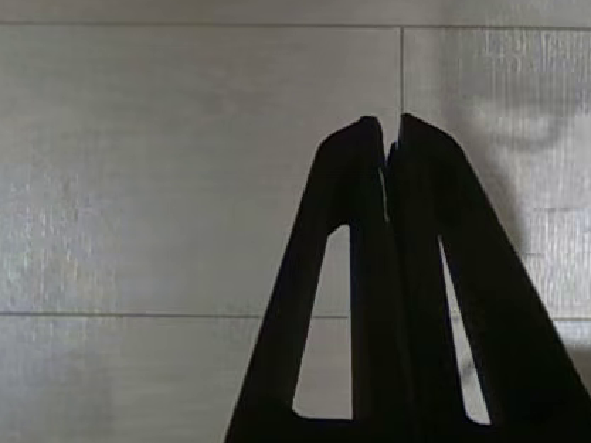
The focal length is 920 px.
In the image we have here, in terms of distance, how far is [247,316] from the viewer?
61.0 centimetres

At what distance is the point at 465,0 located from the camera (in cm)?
61.9

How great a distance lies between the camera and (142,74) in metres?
0.620

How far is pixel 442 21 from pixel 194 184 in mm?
199

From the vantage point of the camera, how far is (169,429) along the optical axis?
1.985ft

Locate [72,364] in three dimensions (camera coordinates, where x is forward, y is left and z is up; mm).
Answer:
(609, 145, -93)

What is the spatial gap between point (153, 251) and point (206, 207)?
0.045 meters

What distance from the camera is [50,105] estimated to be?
24.42 inches

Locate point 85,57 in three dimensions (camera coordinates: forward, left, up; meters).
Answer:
(0.622, 0.141, 0.112)

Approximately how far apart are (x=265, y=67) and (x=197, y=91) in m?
0.048

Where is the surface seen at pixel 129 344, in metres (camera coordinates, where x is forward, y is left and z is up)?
(0.609, 0.108, -0.080)

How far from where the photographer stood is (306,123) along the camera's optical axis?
2.015 feet

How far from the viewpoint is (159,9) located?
0.623m

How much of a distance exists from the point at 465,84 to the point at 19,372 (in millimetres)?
351

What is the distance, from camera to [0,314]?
2.007 ft

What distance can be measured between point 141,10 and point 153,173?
0.112 metres

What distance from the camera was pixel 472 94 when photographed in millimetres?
615
